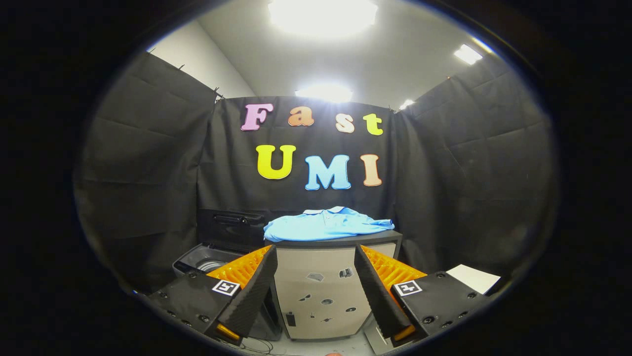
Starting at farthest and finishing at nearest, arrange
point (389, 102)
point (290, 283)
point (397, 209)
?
point (389, 102)
point (397, 209)
point (290, 283)

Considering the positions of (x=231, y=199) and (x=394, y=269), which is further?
(x=231, y=199)

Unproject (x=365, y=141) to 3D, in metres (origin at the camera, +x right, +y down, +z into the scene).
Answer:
(0.391, -0.431, 1.336)

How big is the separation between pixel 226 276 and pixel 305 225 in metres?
0.418

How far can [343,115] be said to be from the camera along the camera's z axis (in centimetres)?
138.3

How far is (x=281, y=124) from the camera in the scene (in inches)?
51.18

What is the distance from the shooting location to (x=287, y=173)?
49.43 inches

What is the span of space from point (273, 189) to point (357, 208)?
0.683 metres

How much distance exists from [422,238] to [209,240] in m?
1.320

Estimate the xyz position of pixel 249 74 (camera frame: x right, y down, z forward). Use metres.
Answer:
(-1.276, -2.242, 1.996)

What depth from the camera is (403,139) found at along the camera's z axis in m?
1.246

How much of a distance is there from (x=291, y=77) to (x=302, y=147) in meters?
2.032

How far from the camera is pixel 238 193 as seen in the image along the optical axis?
1.145 m

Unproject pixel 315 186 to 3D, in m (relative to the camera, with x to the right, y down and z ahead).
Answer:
(-0.045, 0.013, 1.256)

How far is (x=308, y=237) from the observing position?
39.7 centimetres

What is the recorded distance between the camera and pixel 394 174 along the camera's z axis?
126.8 cm

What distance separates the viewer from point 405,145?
121.8 centimetres

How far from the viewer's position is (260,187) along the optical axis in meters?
1.203

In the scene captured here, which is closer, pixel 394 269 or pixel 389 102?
pixel 394 269

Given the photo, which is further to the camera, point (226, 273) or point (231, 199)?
point (231, 199)

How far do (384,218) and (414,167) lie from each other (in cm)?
52.8

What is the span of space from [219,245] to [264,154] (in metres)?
0.878

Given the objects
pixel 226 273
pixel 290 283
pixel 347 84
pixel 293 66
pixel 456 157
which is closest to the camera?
pixel 226 273
